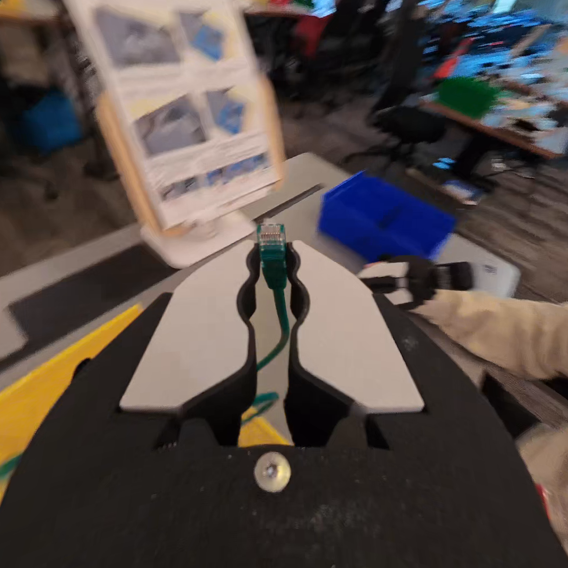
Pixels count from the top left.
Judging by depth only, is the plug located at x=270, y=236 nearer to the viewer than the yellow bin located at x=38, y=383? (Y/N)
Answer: Y.
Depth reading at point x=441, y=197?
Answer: 243.4 cm.
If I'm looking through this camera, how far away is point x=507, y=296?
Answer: 75.1 cm.
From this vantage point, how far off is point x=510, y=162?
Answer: 304.8 cm.
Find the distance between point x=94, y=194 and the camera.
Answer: 168.2 cm.
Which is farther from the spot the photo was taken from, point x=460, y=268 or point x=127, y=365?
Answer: Point x=460, y=268.
